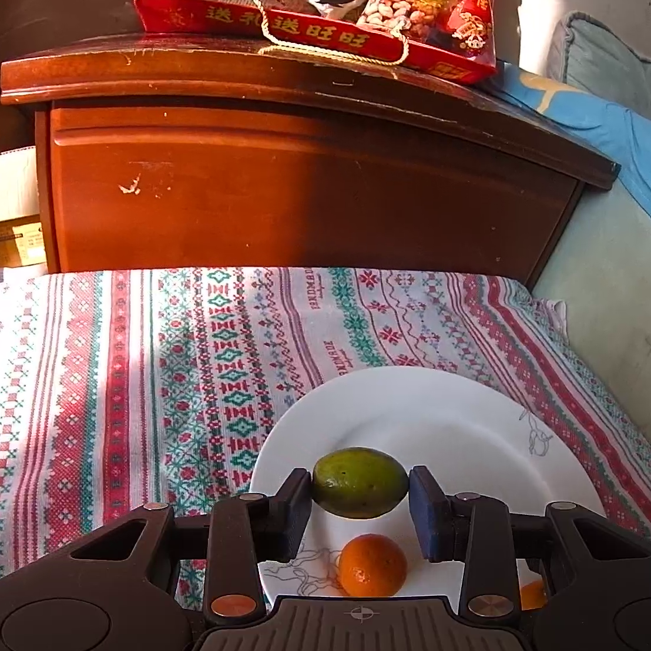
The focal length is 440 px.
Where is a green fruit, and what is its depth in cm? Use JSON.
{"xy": [357, 482], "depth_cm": 14.2}
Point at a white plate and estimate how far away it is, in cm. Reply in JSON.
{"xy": [481, 442], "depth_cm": 26.2}
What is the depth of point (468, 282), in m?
0.379
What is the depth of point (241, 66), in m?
0.201
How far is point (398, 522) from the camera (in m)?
0.210
